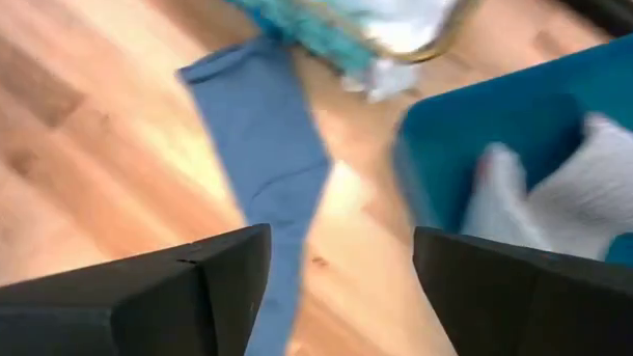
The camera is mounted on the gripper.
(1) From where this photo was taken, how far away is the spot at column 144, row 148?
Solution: Estimated at 10.6 in.
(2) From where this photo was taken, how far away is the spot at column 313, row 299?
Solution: Estimated at 10.2 in.
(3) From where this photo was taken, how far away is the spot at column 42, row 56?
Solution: Estimated at 10.9 in.
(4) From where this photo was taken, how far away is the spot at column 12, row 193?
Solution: Estimated at 10.3 in.
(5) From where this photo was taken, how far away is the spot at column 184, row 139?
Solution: Estimated at 10.7 in.
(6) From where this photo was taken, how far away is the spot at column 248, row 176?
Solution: Estimated at 10.6 in.
